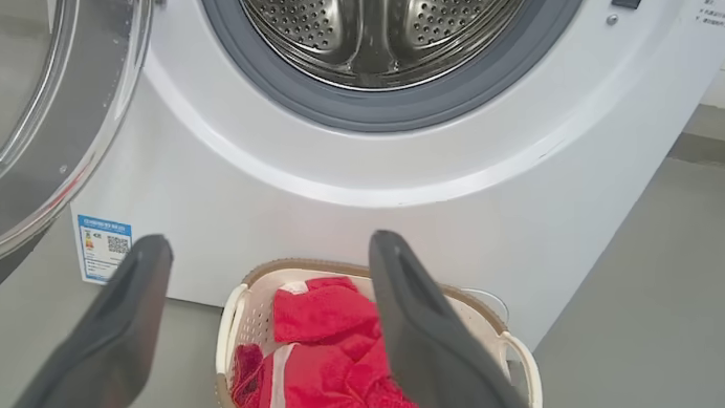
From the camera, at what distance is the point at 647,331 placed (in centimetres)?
82.8

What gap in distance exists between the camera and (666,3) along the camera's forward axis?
1.431 feet

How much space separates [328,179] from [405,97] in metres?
0.118

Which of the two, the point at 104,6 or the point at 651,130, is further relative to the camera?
the point at 651,130

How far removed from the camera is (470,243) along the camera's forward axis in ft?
1.875

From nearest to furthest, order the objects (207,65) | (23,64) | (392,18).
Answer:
(23,64), (207,65), (392,18)

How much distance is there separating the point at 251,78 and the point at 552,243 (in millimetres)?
352

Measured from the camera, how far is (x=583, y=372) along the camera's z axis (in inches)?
28.88

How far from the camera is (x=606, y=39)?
0.458 metres

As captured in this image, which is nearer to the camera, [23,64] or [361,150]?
[23,64]

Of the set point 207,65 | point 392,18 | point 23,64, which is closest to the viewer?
point 23,64

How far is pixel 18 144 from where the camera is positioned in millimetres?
298

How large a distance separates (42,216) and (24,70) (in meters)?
0.118

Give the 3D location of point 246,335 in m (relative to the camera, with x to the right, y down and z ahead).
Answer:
(-0.117, 0.133, 0.517)

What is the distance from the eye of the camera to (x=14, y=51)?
284 mm

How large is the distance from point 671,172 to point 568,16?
970 millimetres

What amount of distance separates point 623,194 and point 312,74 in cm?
31.9

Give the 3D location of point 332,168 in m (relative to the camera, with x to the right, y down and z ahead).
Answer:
(-0.031, -0.037, 0.534)

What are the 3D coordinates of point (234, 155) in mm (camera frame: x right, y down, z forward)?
(-131, -49, 510)

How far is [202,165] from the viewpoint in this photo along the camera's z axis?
50.9 cm

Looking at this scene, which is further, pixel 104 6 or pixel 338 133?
pixel 338 133

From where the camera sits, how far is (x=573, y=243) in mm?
572

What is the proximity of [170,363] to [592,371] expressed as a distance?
540 mm
